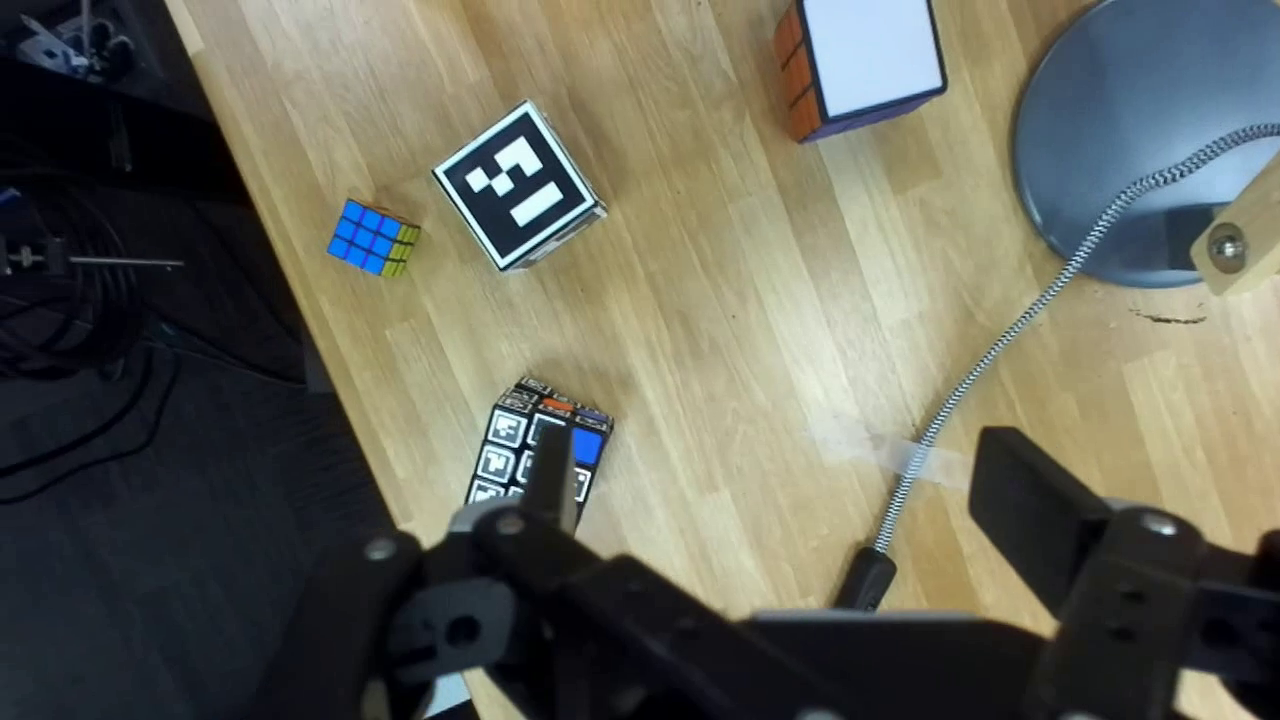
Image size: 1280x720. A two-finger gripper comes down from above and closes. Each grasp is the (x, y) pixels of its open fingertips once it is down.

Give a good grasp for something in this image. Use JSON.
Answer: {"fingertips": [[364, 285], [401, 193]]}

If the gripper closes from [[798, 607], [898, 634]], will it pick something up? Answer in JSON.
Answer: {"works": false, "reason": "misses"}

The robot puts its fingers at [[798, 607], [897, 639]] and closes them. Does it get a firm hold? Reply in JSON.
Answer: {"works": false, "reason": "misses"}

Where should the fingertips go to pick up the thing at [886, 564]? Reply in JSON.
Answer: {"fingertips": [[826, 535], [920, 570]]}

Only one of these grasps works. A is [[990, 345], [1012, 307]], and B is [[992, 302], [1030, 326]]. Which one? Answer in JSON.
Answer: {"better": "B", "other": "too_narrow"}

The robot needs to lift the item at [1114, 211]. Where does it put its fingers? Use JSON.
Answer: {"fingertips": [[992, 296], [1035, 324]]}

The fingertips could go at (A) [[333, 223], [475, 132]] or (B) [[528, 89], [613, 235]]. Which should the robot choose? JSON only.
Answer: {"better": "B", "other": "slips"}

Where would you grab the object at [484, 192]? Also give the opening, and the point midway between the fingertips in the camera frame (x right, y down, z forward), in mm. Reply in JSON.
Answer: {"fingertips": [[464, 238], [593, 146]], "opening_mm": 78, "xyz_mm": [-54, -83, 357]}

